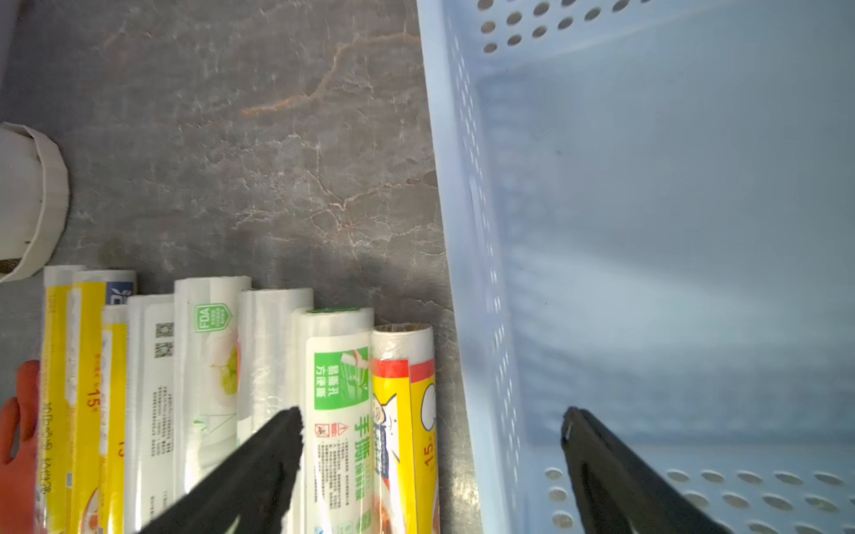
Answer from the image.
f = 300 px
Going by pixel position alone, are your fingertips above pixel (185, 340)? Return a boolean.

False.

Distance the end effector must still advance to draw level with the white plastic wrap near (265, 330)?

The white plastic wrap near (265, 330) is 87 mm ahead.

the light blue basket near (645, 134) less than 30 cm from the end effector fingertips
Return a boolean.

True

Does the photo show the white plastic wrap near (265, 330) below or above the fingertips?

In the photo, the white plastic wrap near (265, 330) is above the fingertips.

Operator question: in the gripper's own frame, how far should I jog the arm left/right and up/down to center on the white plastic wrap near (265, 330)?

To center the white plastic wrap near (265, 330) on the tool axis, the gripper moves 104 mm left and 33 mm down.

